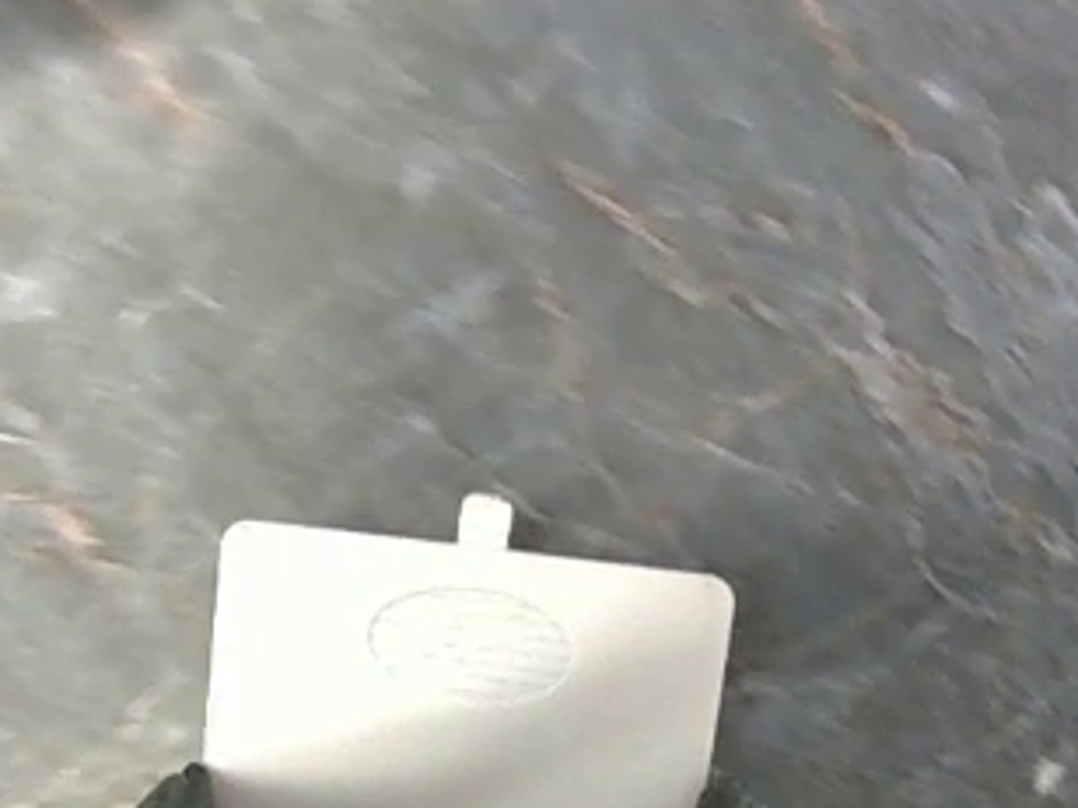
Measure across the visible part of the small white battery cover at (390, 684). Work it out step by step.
Physical span ≈ 4.9 cm
Opposite edges: (210, 661), (714, 727)
Span in pixels = √((714 - 210)² + (727 - 661)²) = 508 px
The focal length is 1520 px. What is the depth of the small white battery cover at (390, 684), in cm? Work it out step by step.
Distance from the camera = focal length × physical span / span in pixels = 1520 × 4.9 / 508 = 14.7 cm
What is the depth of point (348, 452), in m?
0.16
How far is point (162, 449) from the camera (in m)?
0.16
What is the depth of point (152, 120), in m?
0.15
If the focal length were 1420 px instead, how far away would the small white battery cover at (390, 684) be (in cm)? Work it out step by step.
Distance from the camera = focal length × physical span / span in pixels = 1420 × 4.9 / 508 = 13.7 cm
